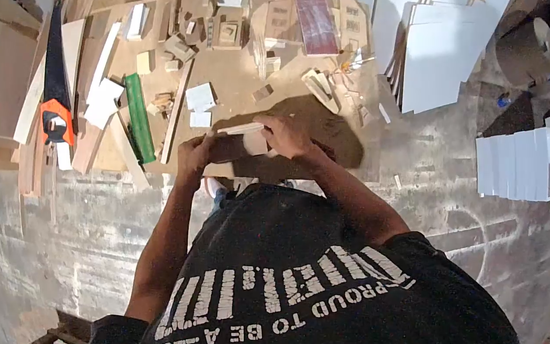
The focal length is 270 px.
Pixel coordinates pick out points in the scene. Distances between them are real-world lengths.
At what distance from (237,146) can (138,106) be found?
0.983ft

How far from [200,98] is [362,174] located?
0.455m

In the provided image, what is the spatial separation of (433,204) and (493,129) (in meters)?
0.794

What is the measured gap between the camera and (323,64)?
65.6 centimetres

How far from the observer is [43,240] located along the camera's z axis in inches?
57.23

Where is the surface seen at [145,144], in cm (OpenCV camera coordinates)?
(-33.2, -6.9, 63.4)

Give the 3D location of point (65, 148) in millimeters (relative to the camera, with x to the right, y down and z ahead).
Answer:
(-599, -62, 595)

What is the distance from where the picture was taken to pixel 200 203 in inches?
59.41

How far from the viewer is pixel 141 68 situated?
634mm

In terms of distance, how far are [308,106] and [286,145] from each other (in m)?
0.180

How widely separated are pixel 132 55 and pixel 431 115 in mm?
1667

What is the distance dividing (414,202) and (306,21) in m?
1.287

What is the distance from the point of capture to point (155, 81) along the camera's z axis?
63.8cm

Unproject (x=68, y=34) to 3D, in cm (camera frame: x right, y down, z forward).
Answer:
(-61.6, -40.8, 54.6)

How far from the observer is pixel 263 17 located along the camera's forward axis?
0.642m

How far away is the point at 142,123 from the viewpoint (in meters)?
0.636

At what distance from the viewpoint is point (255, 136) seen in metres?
0.612

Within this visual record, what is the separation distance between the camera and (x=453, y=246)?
153.8cm
